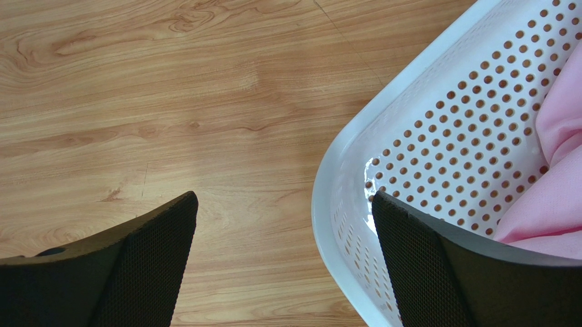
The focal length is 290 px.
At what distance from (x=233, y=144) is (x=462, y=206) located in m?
0.209

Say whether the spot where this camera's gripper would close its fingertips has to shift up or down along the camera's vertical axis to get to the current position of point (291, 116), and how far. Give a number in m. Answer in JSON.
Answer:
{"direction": "up", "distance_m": 0.060}

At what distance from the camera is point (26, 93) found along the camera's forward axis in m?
0.303

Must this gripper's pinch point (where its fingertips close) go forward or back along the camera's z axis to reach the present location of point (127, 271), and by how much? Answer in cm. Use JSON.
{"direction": "back", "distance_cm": 6.3}

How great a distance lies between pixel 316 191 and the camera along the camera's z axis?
0.177 meters

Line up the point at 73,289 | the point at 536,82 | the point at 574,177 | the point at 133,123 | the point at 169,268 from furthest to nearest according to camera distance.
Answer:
the point at 133,123 > the point at 536,82 > the point at 574,177 > the point at 169,268 > the point at 73,289

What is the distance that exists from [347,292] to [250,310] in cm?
13.9

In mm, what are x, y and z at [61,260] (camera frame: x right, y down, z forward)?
(-51, 22, 66)

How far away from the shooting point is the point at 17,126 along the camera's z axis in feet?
0.999

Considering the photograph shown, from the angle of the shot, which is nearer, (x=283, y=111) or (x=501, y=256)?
(x=501, y=256)

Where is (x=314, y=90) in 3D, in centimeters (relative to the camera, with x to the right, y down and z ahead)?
(2.5, -6.5, 26.6)

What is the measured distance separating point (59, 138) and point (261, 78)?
22.0 centimetres

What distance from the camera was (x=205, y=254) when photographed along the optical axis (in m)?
0.282

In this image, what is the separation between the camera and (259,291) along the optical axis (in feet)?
0.904

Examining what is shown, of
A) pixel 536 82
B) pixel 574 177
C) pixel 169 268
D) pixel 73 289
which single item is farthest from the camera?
pixel 536 82

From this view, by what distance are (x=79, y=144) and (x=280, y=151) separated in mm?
207

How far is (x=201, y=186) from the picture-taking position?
0.922ft

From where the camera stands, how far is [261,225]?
0.274 m

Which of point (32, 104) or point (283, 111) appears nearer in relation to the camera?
point (283, 111)

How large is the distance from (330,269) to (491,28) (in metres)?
0.231

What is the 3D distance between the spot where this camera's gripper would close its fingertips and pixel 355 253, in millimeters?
88

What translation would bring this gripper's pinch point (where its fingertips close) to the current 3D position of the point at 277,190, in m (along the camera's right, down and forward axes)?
(-0.008, 0.009, 0.122)

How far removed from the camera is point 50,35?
29.8 cm

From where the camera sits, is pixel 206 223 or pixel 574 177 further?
pixel 206 223

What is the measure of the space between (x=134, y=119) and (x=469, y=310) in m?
0.303

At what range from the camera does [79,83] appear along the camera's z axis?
29.5 centimetres

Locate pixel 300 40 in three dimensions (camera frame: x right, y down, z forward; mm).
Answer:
(12, -112, 267)
